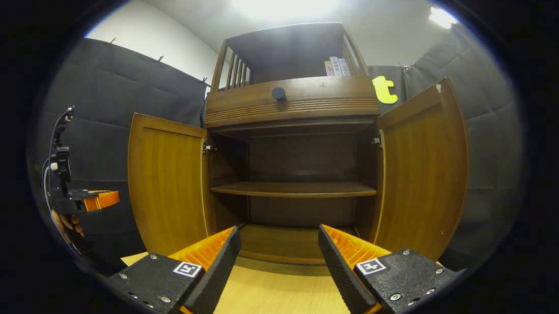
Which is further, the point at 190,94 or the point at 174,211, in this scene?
the point at 190,94

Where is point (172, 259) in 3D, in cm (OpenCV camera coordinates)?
(-6.4, 7.1, 6.4)

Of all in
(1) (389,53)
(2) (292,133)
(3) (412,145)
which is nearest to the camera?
(3) (412,145)

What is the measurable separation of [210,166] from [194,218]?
0.219 meters

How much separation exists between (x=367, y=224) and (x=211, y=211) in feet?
1.847

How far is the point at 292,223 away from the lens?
2.730 ft

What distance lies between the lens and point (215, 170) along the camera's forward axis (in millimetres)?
591

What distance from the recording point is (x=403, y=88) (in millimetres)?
945

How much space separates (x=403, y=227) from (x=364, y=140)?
1.270ft

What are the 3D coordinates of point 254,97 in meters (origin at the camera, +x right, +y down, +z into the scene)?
(-0.077, -0.213, 0.480)

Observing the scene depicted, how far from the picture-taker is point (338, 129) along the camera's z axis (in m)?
0.550

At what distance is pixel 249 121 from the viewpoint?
18.61 inches

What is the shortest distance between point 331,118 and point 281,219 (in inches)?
26.71

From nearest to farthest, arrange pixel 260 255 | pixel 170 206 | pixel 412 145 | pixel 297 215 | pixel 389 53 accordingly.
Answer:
pixel 412 145, pixel 170 206, pixel 260 255, pixel 297 215, pixel 389 53

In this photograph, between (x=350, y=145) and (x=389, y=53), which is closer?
(x=350, y=145)

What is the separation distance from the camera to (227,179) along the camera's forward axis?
67.2 cm

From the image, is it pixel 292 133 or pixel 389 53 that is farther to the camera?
pixel 389 53

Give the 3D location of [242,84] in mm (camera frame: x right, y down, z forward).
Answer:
(-204, -460, 812)

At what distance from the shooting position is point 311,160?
0.778 metres

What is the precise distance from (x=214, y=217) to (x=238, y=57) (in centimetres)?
91.4

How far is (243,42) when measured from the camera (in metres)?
0.633

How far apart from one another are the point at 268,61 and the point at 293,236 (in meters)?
1.074

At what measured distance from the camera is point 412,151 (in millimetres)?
246
